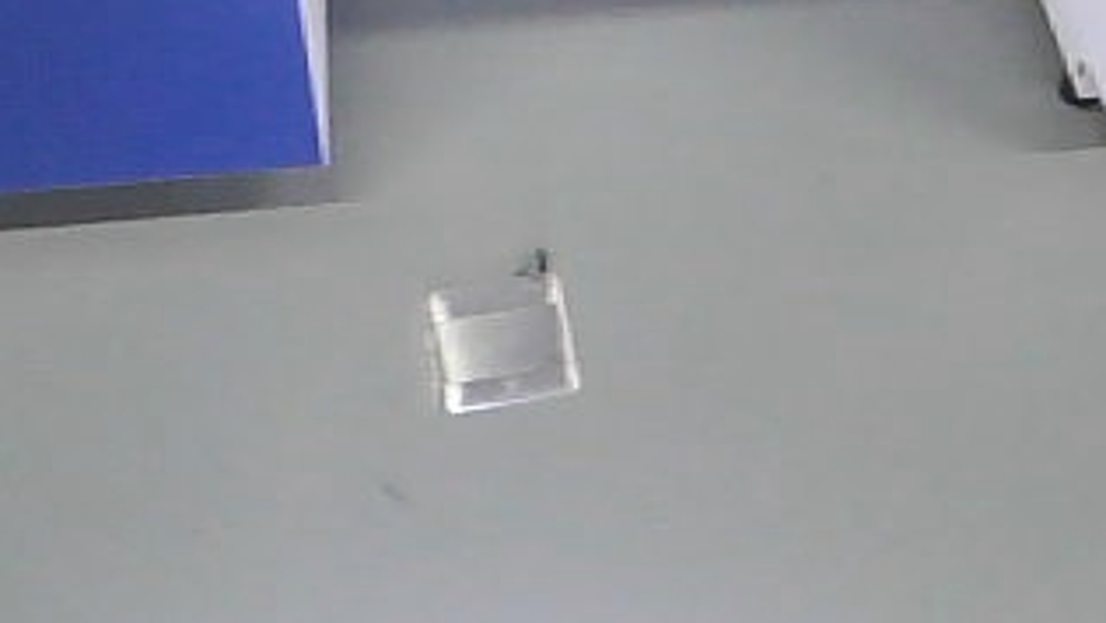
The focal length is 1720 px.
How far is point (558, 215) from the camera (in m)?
1.552
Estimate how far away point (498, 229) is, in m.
1.544
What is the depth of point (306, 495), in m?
1.391
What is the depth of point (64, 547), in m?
1.370
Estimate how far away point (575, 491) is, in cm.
137.8
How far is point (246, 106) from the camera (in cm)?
139.3
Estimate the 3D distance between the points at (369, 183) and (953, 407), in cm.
55.3
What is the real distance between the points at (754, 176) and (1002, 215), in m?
0.225
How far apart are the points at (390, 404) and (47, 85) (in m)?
0.382
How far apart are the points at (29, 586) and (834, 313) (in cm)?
69.5
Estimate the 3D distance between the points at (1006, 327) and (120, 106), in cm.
76.4
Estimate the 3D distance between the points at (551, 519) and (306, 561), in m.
0.195
